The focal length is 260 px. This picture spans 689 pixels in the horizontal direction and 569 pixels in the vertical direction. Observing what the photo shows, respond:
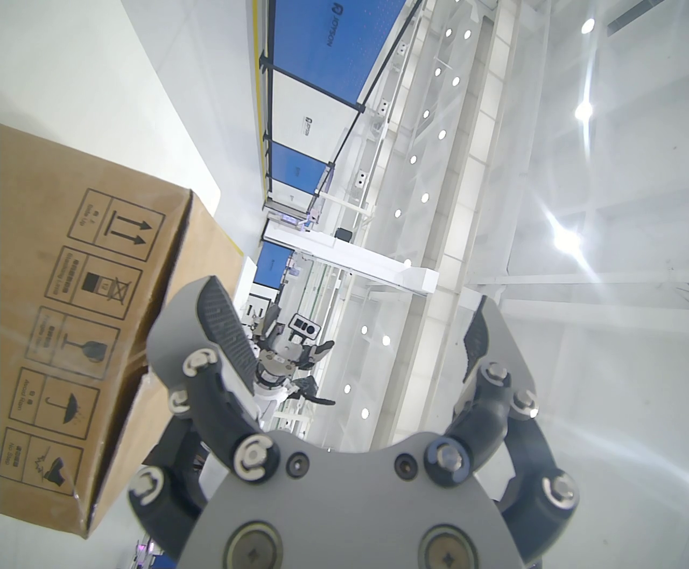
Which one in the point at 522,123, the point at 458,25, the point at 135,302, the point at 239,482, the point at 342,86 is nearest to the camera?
the point at 239,482

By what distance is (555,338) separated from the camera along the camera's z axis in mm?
3639

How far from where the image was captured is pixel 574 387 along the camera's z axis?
128.20 inches

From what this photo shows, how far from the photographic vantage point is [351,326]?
7.32m

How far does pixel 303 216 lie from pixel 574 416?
583.4cm

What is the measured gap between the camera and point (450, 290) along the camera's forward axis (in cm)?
537.0

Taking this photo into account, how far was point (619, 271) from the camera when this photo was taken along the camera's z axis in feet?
10.10

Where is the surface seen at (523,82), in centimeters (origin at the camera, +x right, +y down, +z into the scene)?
(354.7, -417.9, 497.3)

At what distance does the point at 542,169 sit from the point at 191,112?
5.25 meters

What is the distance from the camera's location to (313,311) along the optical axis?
7.23 metres

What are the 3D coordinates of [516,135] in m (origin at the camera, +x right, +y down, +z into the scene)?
(3.273, -2.956, 4.934)

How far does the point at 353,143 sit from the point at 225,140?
4918 mm

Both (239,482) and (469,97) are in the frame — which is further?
(469,97)

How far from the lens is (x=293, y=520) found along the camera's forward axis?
0.05m

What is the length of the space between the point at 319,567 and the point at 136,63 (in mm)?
445

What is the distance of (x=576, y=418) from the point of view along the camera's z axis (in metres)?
3.14

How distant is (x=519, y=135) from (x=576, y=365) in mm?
4291

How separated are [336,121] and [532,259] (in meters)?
3.74

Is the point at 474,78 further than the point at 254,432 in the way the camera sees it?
Yes

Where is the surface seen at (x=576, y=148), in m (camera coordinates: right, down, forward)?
(3.595, -2.167, 3.860)

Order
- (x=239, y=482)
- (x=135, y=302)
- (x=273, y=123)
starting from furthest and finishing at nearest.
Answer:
(x=273, y=123)
(x=135, y=302)
(x=239, y=482)

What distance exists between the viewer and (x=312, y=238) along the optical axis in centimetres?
598.7

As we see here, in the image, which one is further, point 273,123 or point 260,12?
point 273,123
